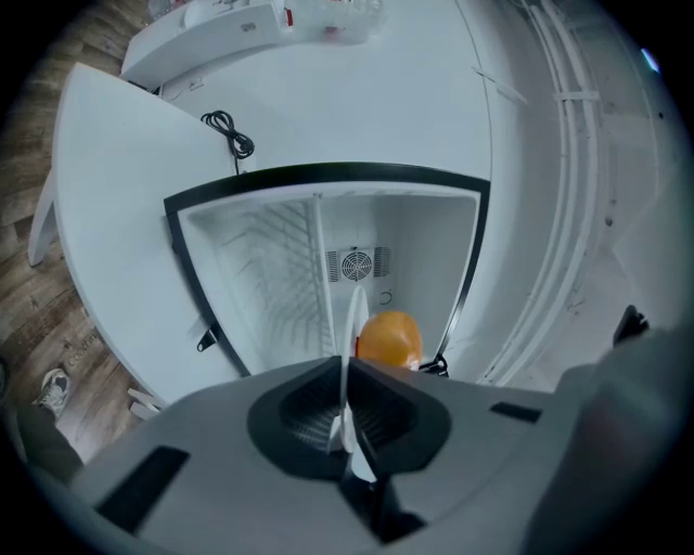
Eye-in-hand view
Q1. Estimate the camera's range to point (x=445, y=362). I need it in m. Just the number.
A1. 0.339

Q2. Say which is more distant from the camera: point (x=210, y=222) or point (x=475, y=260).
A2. point (x=475, y=260)

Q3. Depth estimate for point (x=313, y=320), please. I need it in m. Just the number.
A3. 0.493

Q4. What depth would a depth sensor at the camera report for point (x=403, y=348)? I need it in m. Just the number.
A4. 0.137

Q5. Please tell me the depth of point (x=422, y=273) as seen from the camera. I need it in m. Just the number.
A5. 0.365

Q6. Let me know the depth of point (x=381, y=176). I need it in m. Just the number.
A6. 0.166

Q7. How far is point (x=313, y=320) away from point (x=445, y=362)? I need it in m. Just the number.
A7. 0.384

